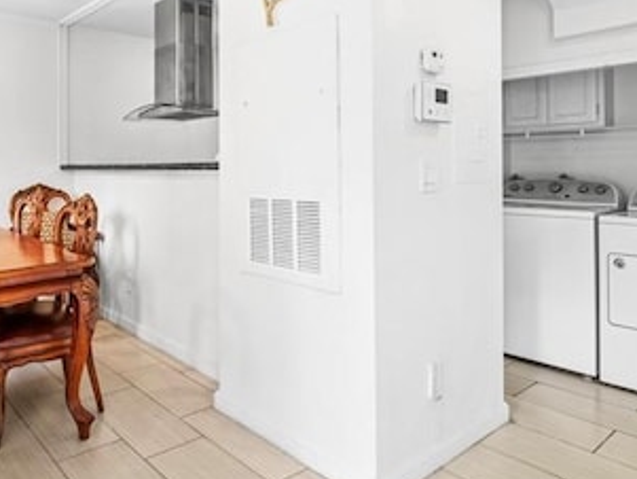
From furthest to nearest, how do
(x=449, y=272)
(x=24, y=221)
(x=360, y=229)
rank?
(x=24, y=221)
(x=449, y=272)
(x=360, y=229)

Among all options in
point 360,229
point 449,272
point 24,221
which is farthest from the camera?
point 24,221

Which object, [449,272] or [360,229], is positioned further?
[449,272]

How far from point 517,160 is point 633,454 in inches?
78.5

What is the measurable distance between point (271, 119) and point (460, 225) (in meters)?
0.85

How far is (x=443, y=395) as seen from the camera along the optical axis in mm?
2321

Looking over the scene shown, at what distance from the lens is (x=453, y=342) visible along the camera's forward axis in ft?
7.69

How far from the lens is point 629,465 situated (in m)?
2.49

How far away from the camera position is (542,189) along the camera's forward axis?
3.71 m

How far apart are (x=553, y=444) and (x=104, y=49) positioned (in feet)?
13.1

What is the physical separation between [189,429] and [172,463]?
0.26m

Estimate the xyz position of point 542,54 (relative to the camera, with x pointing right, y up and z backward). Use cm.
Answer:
(121, 107, -327)

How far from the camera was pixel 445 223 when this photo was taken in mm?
2241

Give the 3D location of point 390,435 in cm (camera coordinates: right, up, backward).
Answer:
(21, -65, -206)

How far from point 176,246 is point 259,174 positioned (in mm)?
1052

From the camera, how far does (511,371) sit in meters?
3.36

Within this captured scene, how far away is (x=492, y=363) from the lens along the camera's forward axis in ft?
8.56

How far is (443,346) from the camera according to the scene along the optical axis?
2.29m

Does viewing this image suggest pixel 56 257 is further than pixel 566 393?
No

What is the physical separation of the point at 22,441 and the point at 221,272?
1093 millimetres

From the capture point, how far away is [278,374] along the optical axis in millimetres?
2289

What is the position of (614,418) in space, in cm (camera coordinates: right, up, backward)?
(123, -75, -289)
